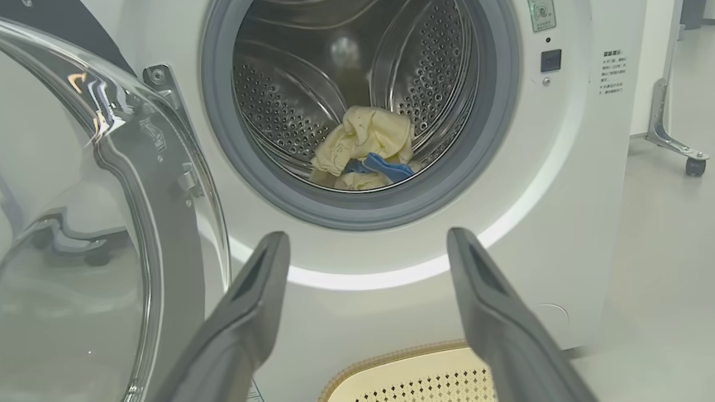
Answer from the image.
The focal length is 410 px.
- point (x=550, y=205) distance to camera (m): 0.47
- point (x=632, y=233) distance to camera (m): 0.96
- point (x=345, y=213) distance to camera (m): 0.48
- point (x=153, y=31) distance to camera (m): 0.38
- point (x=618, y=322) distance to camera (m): 0.72
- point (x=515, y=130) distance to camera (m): 0.44
